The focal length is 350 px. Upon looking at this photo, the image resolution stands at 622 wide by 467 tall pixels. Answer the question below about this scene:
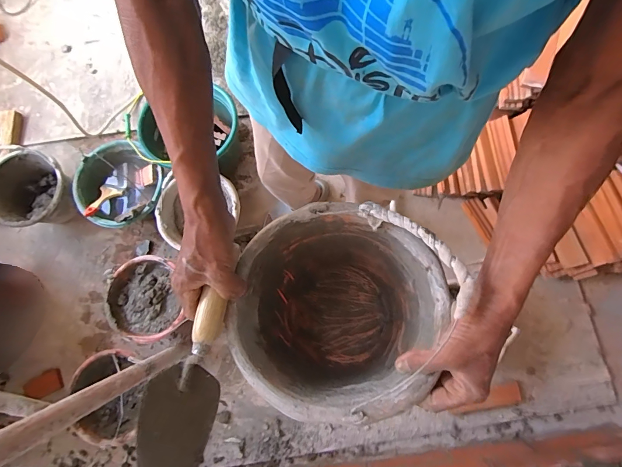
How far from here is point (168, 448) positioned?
15.02 inches

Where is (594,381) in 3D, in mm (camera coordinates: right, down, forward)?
(832, 433, 1034)

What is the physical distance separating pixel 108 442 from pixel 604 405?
4.555 ft

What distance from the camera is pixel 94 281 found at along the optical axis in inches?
44.93

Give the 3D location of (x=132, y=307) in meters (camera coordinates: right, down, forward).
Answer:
(-0.518, 0.213, 1.010)

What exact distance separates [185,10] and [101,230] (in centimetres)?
105.2

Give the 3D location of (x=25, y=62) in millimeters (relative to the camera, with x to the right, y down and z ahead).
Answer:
(-1059, -636, 1272)

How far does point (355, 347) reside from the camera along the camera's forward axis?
0.543 m

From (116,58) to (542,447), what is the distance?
1.949m

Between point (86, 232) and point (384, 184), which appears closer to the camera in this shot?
point (384, 184)

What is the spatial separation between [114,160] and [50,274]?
44.9 cm

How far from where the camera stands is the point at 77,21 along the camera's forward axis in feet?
4.598

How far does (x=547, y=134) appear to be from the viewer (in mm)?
312

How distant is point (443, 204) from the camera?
3.919ft

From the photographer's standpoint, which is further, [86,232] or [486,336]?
[86,232]

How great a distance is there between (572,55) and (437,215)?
3.053 feet

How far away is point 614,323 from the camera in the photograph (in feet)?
3.708

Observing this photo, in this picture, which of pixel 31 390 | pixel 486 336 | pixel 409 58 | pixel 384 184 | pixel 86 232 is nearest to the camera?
pixel 409 58

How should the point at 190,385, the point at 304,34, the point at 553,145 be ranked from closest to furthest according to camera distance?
the point at 304,34 < the point at 553,145 < the point at 190,385

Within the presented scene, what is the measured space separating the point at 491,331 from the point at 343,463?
895 millimetres

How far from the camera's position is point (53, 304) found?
1140 mm

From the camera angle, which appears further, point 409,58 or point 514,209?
point 514,209

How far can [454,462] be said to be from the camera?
979 mm
